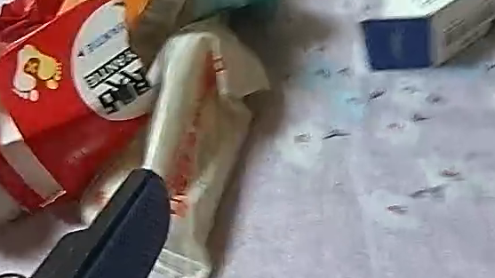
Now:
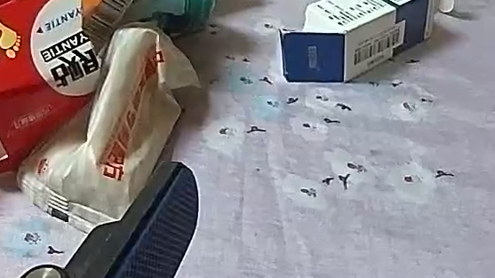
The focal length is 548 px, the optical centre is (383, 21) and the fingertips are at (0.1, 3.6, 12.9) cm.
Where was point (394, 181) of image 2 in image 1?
out of view
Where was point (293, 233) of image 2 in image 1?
[382, 262]
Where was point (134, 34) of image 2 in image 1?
[188, 42]
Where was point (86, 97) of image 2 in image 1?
[141, 119]
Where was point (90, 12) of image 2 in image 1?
[135, 25]
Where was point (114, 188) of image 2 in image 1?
[178, 224]
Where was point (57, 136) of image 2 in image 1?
[115, 164]
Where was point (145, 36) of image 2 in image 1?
[200, 44]
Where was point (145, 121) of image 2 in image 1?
[209, 138]
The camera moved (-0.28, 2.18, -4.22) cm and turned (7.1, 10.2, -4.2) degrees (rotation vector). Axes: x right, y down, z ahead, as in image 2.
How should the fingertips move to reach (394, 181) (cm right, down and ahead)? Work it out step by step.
In image 1: out of view, so can't triangulate
Estimated depth: about 24.6 cm
Right of the camera: about 0.5 cm
Down from the camera: about 7.4 cm
Offset = (right, down, depth) - fingertips = (0.5, 7.4, 24.6) - (0.1, 3.6, 12.9) = (0.4, 3.8, 11.7) cm
If I closed now, would that point be between the fingertips? no
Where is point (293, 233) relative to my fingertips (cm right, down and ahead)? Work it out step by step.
In image 1: (382, 262)
Lens distortion: noticeable, but triangulation still works here
With the camera's turn undone = (382, 262) rotated by (-7.1, -10.2, 4.2) degrees = (258, 350)
Disparity in y = 350 - 233 = 117 px
Pixels from centre = 350 - 21 = 329 px
Depth = (focal length * move down - pixels from centre * move ahead) / disparity = (548 * 2.18 - 329 * (-4.22)) / 117 = (1194.64 - (-1388.38)) / 117 = 2583.02 / 117 = 22.1 cm
Right of the camera: about -3.9 cm
Down from the camera: about 9.1 cm
Offset = (right, down, depth) - fingertips = (-3.9, 9.1, 22.1) - (0.1, 3.6, 12.9) = (-4.0, 5.5, 9.2) cm
If I closed now, would that point be between the fingertips? no
